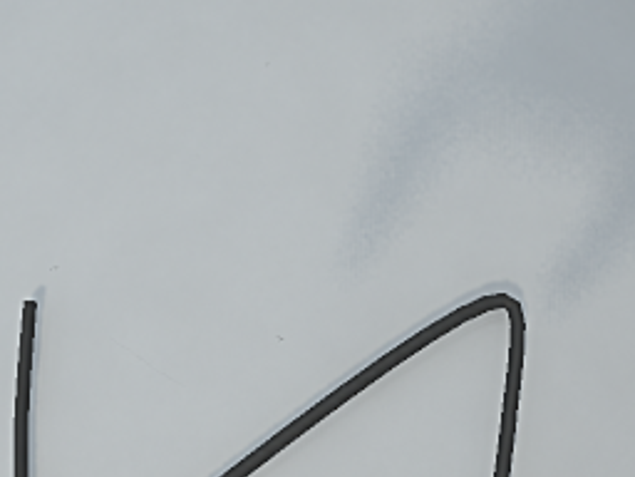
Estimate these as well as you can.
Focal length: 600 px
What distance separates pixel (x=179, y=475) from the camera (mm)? I'd say 199 mm.
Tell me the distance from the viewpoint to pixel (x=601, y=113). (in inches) About 10.7 in from the camera.
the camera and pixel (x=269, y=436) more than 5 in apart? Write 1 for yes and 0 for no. 1
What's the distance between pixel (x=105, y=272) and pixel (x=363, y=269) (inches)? They're about 4.2 in apart.
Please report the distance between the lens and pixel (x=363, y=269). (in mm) Roughly 234 mm.
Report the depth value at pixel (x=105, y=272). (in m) It's 0.239 m away.
